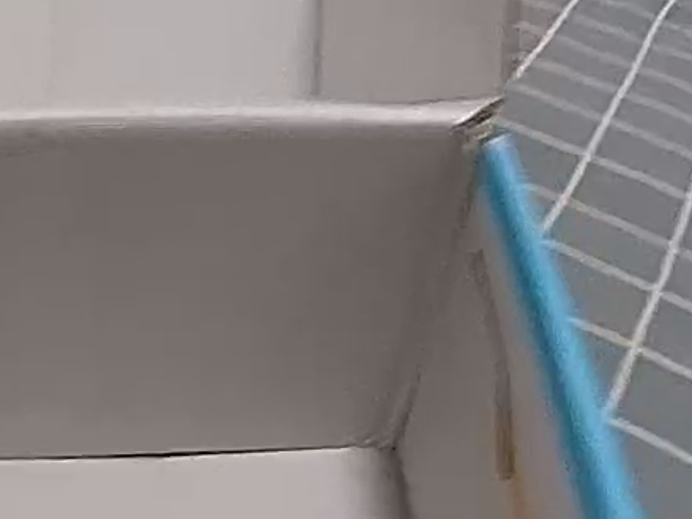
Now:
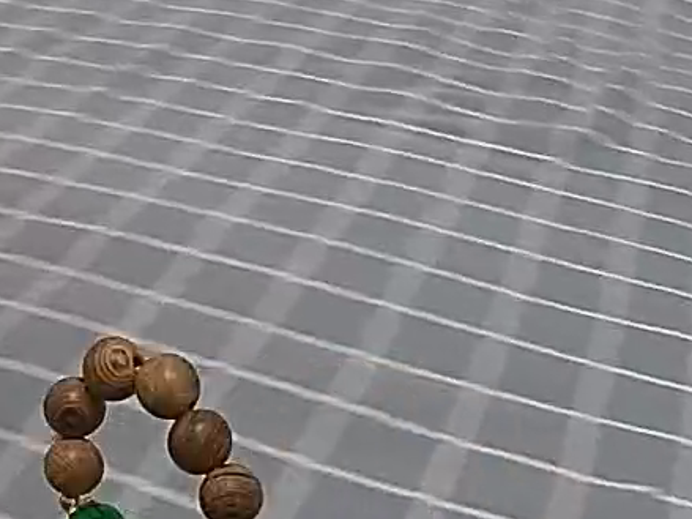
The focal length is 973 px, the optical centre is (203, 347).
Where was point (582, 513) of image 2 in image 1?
out of view
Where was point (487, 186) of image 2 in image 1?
out of view
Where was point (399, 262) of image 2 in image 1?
out of view
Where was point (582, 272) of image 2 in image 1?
out of view
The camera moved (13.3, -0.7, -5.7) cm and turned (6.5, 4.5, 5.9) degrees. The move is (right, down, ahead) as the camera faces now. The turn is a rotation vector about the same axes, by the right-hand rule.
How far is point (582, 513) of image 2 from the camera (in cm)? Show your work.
Same point in image 1: out of view, so can't triangulate
Depth by eye ≈ 35.1 cm
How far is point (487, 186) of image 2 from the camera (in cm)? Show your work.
Same point in image 1: out of view, so can't triangulate
Depth by eye ≈ 53.5 cm
